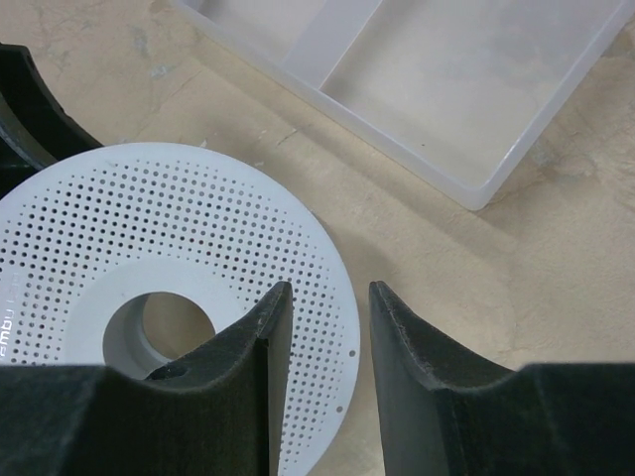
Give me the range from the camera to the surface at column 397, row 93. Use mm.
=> 295 mm
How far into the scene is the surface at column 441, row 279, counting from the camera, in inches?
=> 10.6 in
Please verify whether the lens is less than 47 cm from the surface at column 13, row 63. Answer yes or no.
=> yes
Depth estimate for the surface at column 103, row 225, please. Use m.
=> 0.208 m
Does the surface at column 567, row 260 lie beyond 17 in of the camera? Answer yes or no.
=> no
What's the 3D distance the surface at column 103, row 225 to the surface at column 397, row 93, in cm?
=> 20.2 cm
